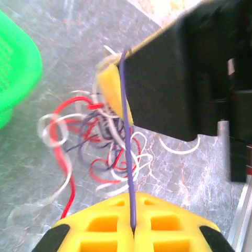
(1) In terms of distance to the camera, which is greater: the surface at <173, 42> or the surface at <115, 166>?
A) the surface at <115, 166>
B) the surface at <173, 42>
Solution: A
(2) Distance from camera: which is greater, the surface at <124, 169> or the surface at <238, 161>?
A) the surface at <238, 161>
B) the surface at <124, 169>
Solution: B
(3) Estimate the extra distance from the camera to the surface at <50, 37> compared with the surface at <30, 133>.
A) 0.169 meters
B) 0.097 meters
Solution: B
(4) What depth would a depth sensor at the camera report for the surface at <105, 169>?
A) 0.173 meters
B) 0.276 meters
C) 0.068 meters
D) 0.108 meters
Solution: B
